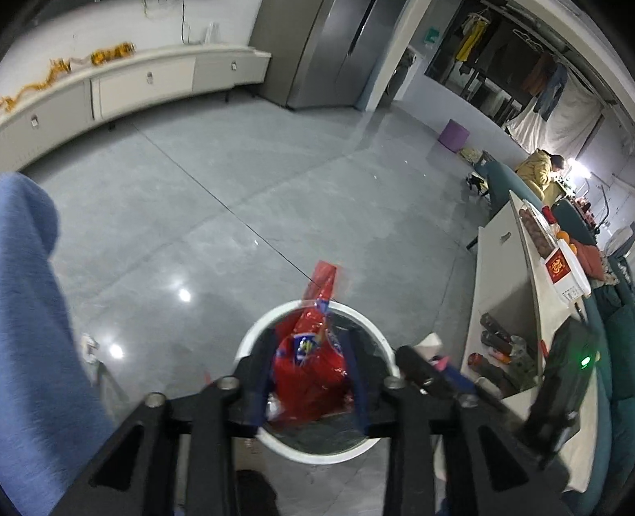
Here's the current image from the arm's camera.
### Where in the image can you see a purple stool? It may not be in the frame, in which case answer 'absent'.
(453, 134)

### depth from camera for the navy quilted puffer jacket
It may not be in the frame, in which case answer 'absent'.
absent

### Please compare the point at (414, 101) and the white low table at (514, 305) and say which is nearer to the camera. It may not be in the frame, in which case answer 'absent'.
The white low table at (514, 305)

### Give me the range from the camera to the point at (247, 380).
7.7cm

